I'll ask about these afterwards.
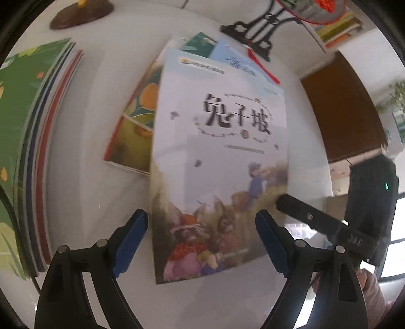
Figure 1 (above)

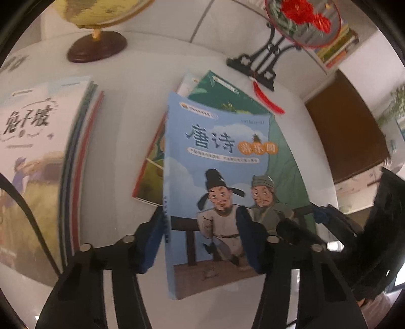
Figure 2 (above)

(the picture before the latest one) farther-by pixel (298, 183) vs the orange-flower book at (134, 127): 120 mm.
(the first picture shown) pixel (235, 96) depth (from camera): 149 mm.
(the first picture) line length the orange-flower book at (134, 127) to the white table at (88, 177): 57 mm.
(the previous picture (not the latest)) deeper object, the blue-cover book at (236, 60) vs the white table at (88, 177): The blue-cover book.
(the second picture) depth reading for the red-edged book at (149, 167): 152 mm.
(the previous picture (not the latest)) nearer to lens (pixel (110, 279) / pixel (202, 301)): Pixel (110, 279).
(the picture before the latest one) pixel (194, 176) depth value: 126 mm.
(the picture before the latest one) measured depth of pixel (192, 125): 128 mm.
